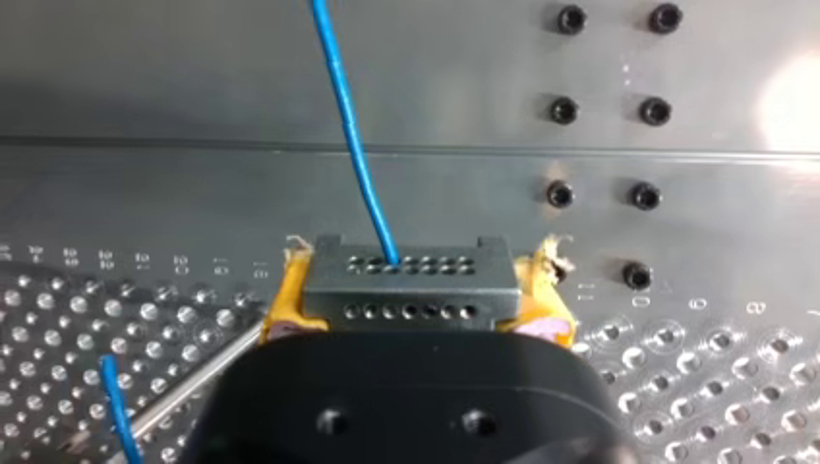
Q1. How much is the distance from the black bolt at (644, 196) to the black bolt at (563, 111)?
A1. Taking depth into account, the black bolt at (644, 196) and the black bolt at (563, 111) are 0.043m apart.

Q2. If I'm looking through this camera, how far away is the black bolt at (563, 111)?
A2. The distance from the camera to the black bolt at (563, 111) comes out to 0.211m.

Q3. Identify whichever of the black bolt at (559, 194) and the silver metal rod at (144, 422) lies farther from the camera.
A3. Out of the black bolt at (559, 194) and the silver metal rod at (144, 422), the one further from the camera is the black bolt.

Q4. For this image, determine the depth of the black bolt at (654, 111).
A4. The black bolt at (654, 111) sits 0.204m from the camera.

